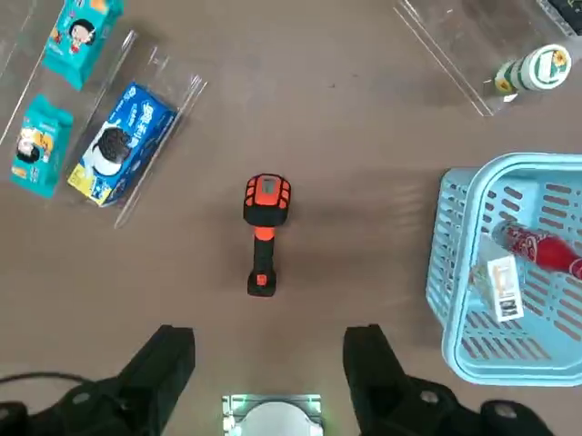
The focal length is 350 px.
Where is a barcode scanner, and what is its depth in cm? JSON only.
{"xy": [267, 197], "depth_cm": 53.5}
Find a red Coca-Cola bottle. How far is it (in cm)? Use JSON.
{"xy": [540, 247], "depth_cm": 50.9}
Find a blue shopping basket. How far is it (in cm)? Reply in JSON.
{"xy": [530, 188], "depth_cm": 60.0}
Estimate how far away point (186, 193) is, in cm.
60.2
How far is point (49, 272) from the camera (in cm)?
63.6
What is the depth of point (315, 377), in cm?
69.5
